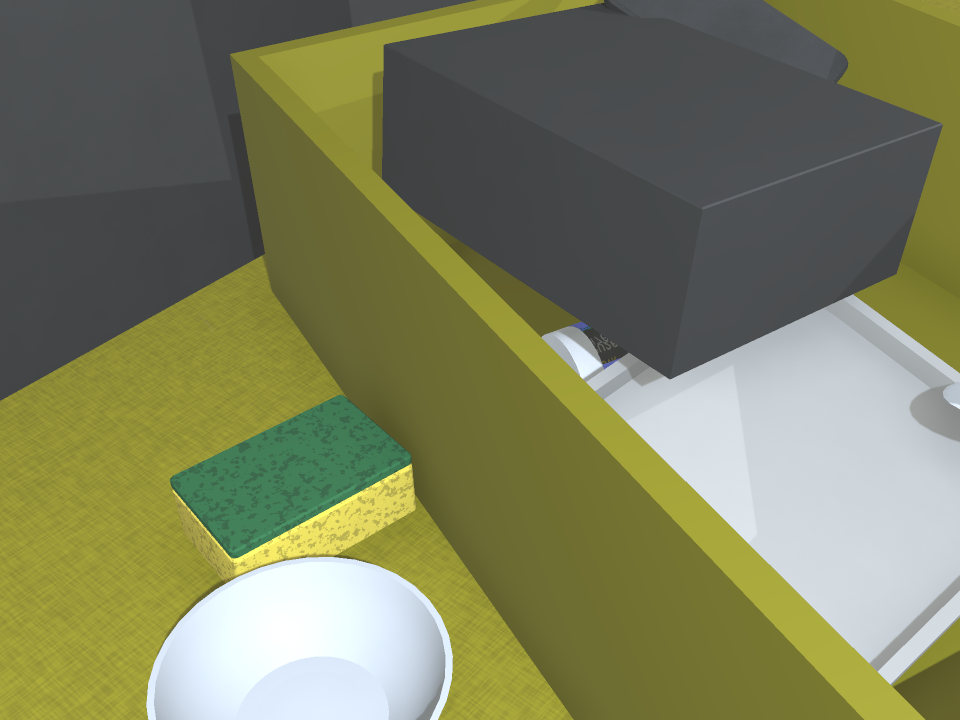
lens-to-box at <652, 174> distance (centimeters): 49
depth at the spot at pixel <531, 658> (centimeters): 51
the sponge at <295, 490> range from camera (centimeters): 55
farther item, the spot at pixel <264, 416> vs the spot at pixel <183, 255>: spot at pixel <183, 255>
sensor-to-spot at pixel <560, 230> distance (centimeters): 55
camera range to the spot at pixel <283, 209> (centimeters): 67
